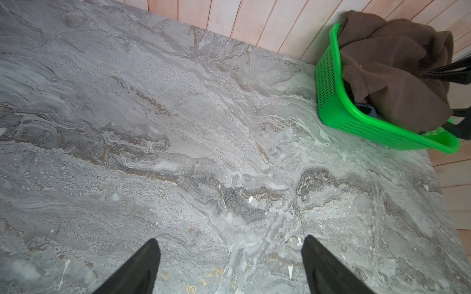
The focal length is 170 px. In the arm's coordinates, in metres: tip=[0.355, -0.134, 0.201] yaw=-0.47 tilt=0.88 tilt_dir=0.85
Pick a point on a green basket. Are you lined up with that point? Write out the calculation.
Green basket: pixel (339, 113)
Where the gripper would land if lowered straight down: (195, 231)
Error right in the image ~ 0.290 m
Error up in the image ~ 0.218 m
Image right, in the arm's axes = (cos(yaw), sin(yaw)) = (cos(-0.47), sin(-0.47)) = (0.892, -0.453)
Image up, in the arm's axes = (-sin(yaw), cos(yaw)) = (0.453, 0.892)
Move = error right * image right + error up * image up = 0.290 * (0.892, -0.453) + 0.218 * (0.453, 0.892) = (0.357, 0.063) m
Goal = tip + move = (0.355, -0.134) + (0.357, 0.063) = (0.712, -0.071) m
Distance to move = sqrt(0.357**2 + 0.063**2) = 0.363 m
Lined up (within 0.02 m)? 0.363 >= 0.02, so no
